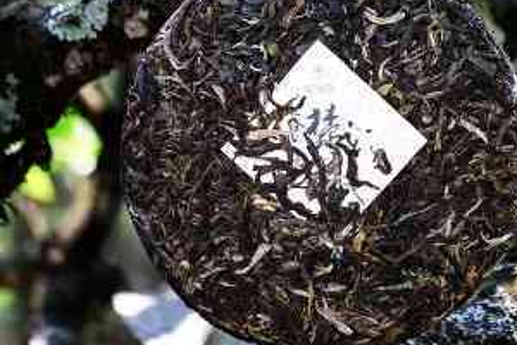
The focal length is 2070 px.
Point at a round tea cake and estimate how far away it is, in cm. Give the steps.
Pixel: (324, 149)
Edge pixels: (180, 7), (469, 294)
Size in pixels = sqrt((469 - 180)**2 + (294 - 7)**2) = 407 px
Actual size ~ 19.4 cm
Depth = focal length * actual size / size in pixels = 2070 * 19.4 / 407 = 98.7 cm
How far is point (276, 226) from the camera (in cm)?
97.2
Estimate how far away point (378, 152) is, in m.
0.975
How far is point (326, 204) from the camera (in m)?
0.969
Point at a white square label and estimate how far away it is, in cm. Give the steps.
Pixel: (326, 138)
Edge pixels: (223, 147), (424, 138)
Size in pixels = sqrt((424 - 223)**2 + (147 - 138)**2) = 201 px
Actual size ~ 9.5 cm
Depth = focal length * actual size / size in pixels = 2070 * 9.5 / 201 = 97.8 cm
